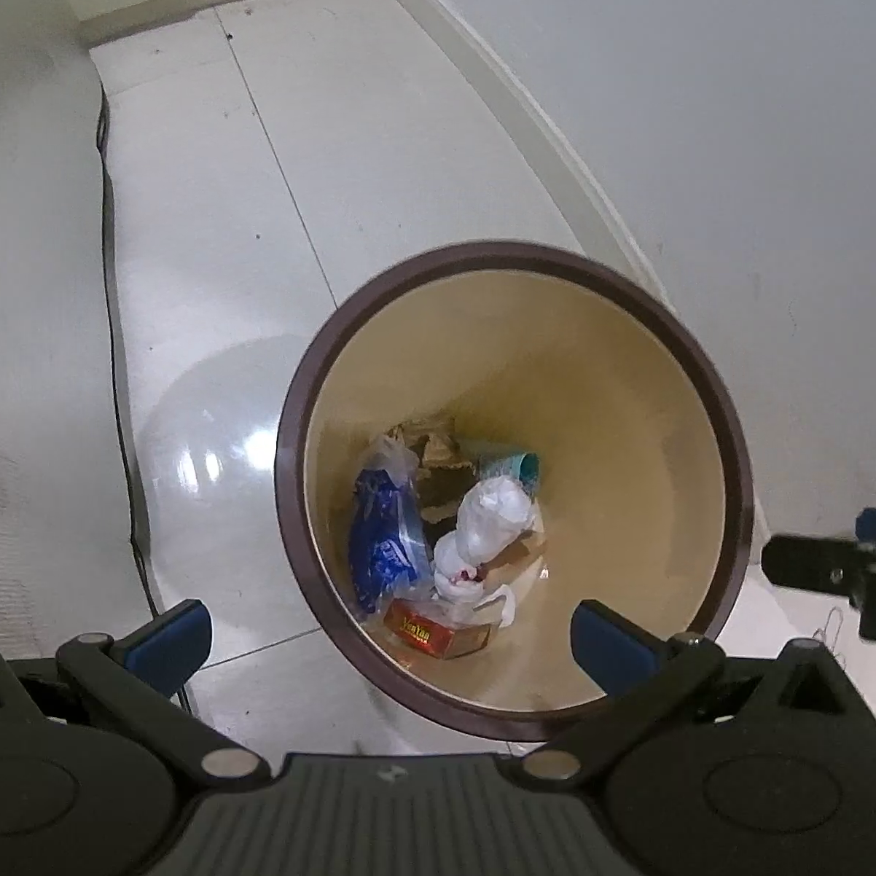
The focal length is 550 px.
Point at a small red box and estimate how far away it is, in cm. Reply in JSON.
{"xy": [436, 636], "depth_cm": 37.9}
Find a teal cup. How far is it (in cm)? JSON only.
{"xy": [513, 466], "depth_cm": 44.0}
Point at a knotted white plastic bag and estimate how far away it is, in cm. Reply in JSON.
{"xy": [487, 523], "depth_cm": 39.0}
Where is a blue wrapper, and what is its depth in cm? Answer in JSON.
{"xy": [382, 552], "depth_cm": 42.3}
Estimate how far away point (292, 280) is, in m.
0.54
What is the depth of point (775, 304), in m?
0.37
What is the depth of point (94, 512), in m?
0.36
